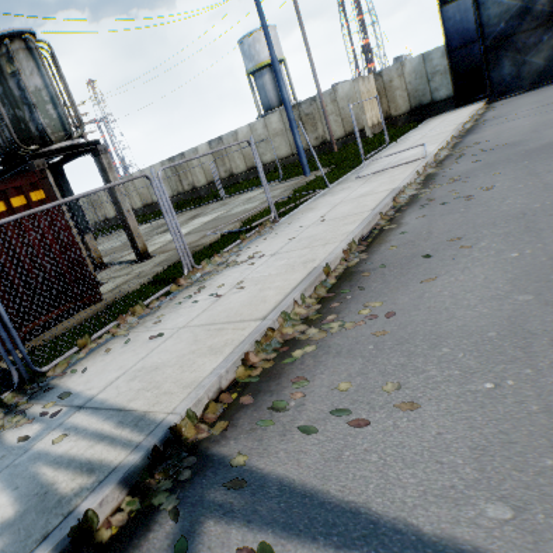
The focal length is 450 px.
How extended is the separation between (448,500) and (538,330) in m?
1.96

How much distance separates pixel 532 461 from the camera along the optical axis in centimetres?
266

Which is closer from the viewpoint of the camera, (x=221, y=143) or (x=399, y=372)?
(x=399, y=372)

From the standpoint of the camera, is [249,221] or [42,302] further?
[249,221]

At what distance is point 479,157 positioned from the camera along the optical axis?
12.2 m

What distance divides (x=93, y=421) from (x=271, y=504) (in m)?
2.23

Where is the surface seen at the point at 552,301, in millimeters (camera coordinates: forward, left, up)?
(4311, -2370, -236)

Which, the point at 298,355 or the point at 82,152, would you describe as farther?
the point at 82,152

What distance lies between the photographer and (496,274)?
17.1 feet

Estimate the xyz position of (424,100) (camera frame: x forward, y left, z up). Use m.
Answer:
(29.60, -8.70, 10.59)

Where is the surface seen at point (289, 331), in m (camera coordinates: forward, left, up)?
(5.35, -0.13, -0.67)

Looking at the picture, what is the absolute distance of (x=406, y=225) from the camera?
8.29m

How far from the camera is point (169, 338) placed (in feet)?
19.1

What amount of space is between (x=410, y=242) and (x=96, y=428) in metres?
5.32

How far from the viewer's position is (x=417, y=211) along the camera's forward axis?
900cm

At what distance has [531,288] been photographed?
465 centimetres

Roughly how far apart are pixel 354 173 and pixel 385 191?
17.9 feet

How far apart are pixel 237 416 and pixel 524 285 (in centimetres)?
306

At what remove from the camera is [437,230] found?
7.40 meters

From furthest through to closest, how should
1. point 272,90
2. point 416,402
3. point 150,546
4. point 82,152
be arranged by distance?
point 272,90
point 82,152
point 416,402
point 150,546

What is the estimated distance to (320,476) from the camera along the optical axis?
295cm

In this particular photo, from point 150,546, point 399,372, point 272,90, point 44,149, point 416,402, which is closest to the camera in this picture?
point 150,546

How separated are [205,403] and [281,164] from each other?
2664cm
